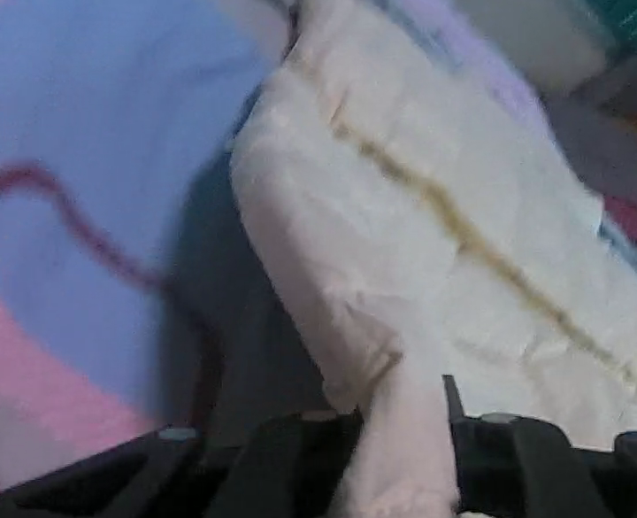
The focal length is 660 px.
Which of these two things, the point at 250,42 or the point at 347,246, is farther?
the point at 250,42

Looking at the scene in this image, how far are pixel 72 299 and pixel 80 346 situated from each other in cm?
1.5

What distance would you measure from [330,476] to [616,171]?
1.808 metres

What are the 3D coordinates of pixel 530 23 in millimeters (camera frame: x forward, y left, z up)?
(1959, -666, 761)

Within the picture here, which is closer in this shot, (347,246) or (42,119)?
(347,246)

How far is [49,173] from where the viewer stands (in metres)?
0.204

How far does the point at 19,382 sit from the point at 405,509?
0.110 m

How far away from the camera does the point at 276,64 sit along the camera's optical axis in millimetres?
377

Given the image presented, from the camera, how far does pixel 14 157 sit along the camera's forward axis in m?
0.196

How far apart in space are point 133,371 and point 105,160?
8.0cm

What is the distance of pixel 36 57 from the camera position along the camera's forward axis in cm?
22.5

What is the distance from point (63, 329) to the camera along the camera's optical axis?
7.00 inches

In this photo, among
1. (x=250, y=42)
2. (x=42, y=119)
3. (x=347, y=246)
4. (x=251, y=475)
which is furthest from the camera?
(x=250, y=42)

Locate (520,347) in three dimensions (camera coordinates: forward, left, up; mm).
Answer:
(328, -103, -46)

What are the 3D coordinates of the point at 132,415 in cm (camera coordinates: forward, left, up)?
(17.9, 5.3, -4.4)

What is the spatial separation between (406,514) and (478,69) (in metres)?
0.862

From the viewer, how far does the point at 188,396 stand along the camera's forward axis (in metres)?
0.197

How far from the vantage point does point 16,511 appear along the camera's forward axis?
72 millimetres

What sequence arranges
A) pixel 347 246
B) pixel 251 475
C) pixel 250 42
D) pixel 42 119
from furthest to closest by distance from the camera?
pixel 250 42
pixel 42 119
pixel 347 246
pixel 251 475

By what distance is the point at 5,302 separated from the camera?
0.169 m

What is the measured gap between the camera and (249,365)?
8.82 inches

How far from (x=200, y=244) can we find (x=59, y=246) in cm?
6.0
